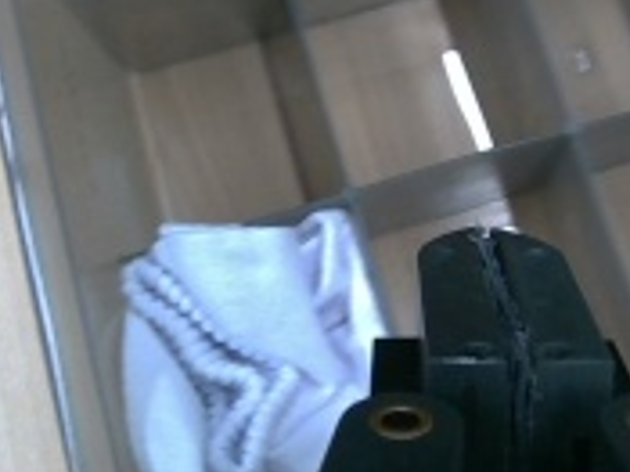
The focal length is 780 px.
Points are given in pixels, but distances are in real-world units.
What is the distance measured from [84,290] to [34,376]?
8.6 centimetres

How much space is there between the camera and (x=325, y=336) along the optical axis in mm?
187

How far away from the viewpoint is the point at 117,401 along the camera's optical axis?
6.42 inches

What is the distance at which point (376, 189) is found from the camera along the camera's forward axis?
19.5 centimetres

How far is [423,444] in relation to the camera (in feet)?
0.225

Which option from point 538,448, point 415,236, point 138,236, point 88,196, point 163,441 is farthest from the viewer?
point 415,236

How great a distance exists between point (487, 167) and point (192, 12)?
3.85 inches

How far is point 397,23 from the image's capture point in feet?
0.830

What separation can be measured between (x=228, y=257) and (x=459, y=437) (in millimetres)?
117

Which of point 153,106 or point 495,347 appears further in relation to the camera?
point 153,106

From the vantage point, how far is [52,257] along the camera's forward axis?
16.4 cm

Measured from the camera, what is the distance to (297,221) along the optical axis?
7.69 inches

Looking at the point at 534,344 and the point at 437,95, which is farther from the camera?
the point at 437,95

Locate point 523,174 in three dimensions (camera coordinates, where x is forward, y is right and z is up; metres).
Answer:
(0.214, 0.059, 0.017)

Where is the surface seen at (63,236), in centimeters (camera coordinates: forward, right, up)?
(16.6, -5.0, 0.0)

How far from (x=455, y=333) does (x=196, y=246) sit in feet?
0.348

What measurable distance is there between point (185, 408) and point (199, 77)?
121 millimetres

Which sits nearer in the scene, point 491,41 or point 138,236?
point 138,236

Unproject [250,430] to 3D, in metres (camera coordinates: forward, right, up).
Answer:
(0.174, -0.014, -0.043)

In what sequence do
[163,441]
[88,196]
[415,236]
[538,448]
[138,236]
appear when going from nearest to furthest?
[538,448], [163,441], [88,196], [138,236], [415,236]

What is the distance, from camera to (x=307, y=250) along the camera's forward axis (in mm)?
191

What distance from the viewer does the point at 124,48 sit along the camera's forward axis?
9.51 inches
